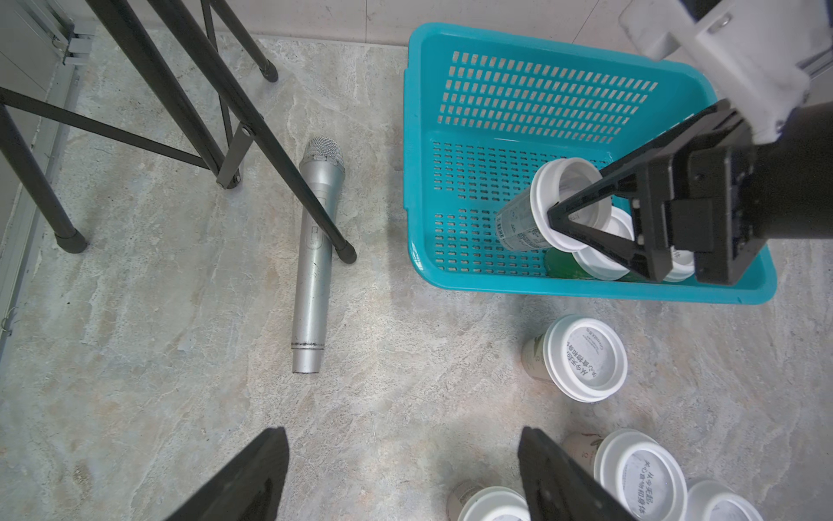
If the yogurt cup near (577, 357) and the silver microphone swapped places, which one would move leftward in the picture, the yogurt cup or the silver microphone?
1) the yogurt cup
2) the silver microphone
1
Suppose two copies of the yogurt cup slid sideways at the same speed in opposite directions. Which way, left or right, is the one that exits the photo last going?
1) left
2) right
1
If this photo were flipped horizontally, would the silver microphone appear on the left or right side of the gripper?
1) right
2) left
1
